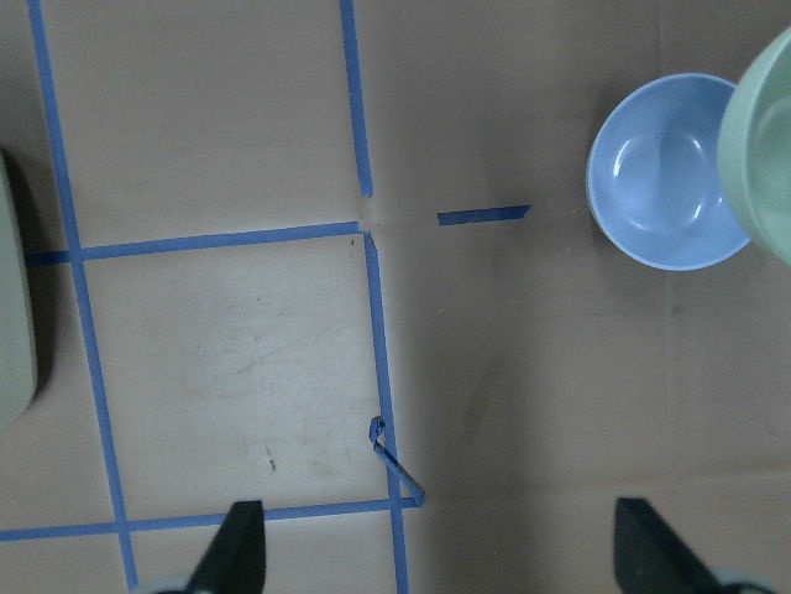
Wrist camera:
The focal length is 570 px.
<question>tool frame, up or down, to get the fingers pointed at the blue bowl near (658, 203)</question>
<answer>up</answer>
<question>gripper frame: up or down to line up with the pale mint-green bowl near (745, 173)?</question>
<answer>up</answer>
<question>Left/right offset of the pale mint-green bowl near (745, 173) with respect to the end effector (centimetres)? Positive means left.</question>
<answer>-16.8</answer>
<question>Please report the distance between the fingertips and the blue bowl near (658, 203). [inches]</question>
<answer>14.5</answer>
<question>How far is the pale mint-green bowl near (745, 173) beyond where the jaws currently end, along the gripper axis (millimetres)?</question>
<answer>147</answer>
